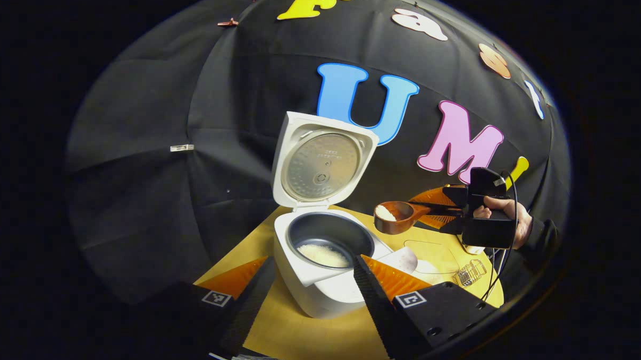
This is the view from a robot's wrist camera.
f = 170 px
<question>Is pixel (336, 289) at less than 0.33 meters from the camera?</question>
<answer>Yes.</answer>
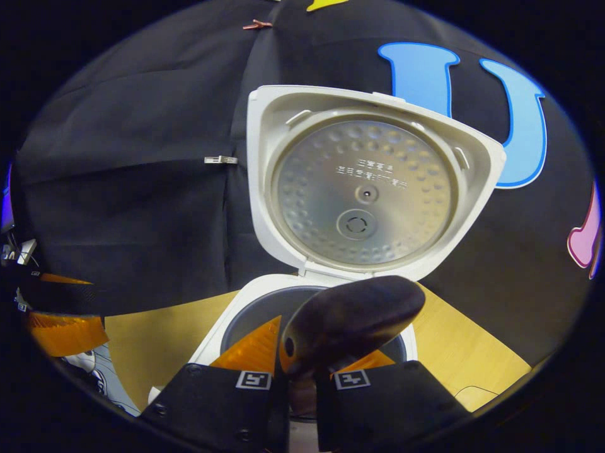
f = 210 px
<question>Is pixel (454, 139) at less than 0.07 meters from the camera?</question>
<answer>No.</answer>
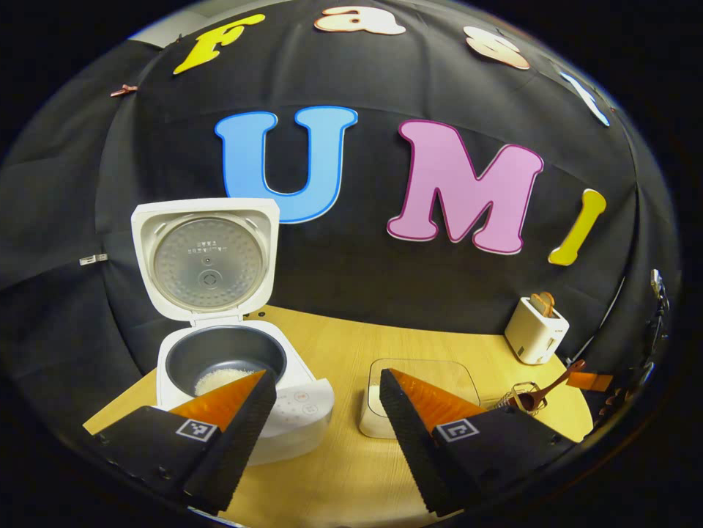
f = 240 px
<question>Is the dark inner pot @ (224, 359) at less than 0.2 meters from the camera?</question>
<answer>No.</answer>
